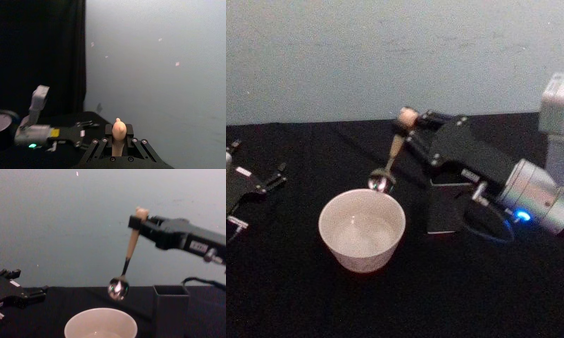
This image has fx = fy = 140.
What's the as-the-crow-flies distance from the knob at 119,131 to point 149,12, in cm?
53.3

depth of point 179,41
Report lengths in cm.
44.6

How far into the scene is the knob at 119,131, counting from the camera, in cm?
14.2

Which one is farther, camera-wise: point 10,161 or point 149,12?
point 149,12

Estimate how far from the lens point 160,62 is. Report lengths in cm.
50.5

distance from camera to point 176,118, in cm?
46.6

